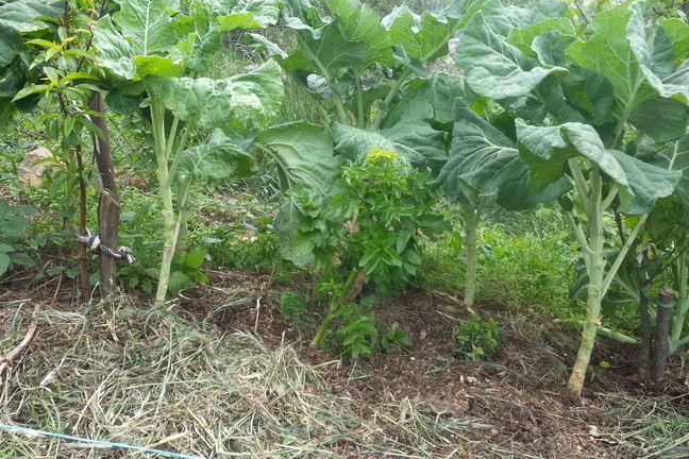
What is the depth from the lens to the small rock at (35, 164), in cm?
400.6
